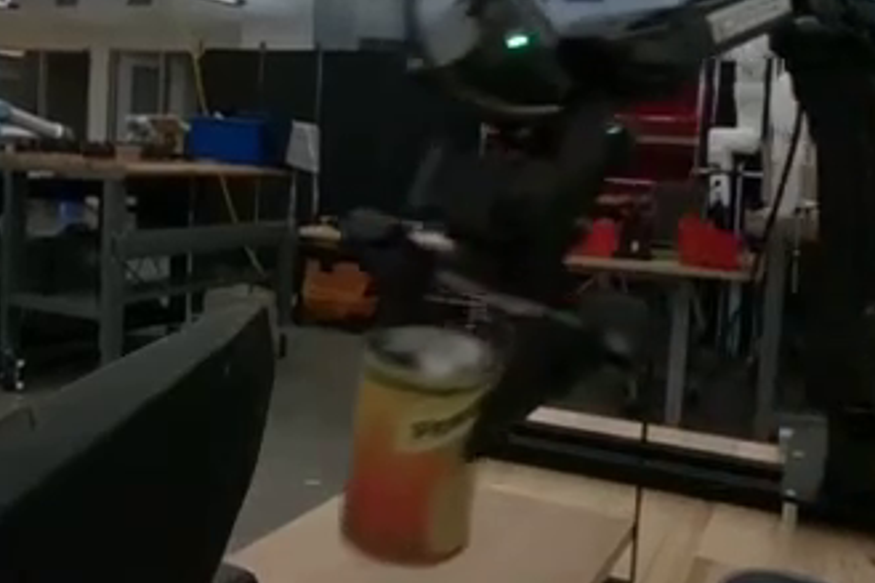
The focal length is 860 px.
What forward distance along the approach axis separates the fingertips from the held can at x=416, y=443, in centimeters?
23.9 cm
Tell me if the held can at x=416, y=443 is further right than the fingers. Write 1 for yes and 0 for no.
0
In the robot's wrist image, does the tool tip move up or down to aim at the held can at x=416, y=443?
down
